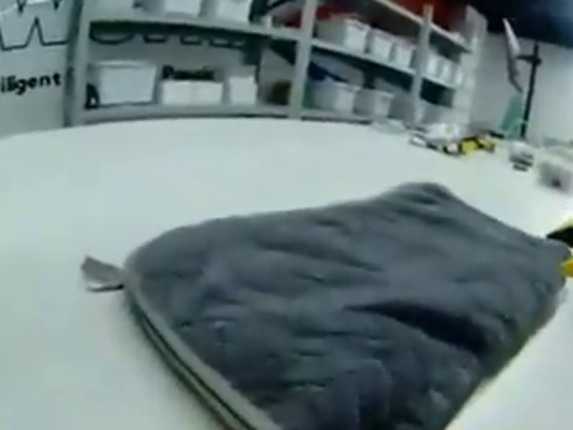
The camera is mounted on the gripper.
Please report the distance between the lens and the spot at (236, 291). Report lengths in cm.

17.1

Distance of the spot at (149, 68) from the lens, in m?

2.380

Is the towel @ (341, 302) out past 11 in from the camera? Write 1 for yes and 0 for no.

0

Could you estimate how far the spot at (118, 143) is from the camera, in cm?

67.3

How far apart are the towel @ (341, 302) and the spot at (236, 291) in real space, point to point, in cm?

4.9

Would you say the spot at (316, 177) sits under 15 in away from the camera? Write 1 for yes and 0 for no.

0

